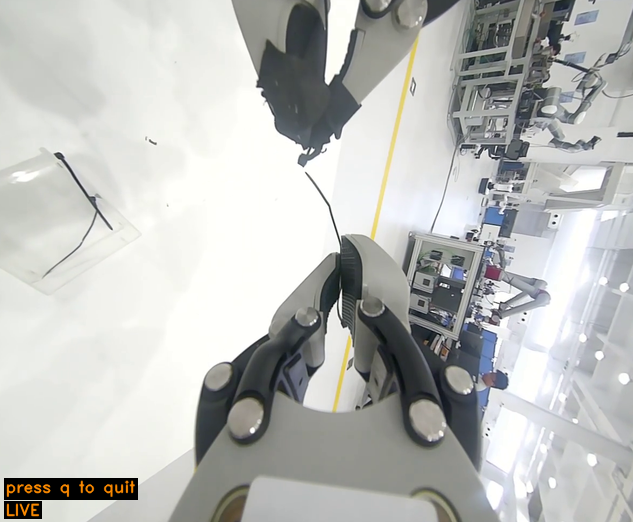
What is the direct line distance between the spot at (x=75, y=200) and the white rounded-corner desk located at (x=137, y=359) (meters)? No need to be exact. 0.2 m.
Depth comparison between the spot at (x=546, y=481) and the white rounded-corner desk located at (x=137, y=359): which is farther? The spot at (x=546, y=481).
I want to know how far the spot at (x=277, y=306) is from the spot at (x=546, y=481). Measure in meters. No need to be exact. 7.5 m.
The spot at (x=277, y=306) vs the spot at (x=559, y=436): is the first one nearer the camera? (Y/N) Y.
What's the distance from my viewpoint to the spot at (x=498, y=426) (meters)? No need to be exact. 4.9 m.
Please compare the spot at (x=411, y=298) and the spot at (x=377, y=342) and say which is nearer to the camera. The spot at (x=377, y=342).
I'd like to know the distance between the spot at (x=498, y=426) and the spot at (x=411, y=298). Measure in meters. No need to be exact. 4.3 m.
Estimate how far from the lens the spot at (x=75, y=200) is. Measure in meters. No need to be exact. 0.3 m.
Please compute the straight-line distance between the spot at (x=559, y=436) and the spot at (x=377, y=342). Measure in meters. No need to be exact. 7.2 m.
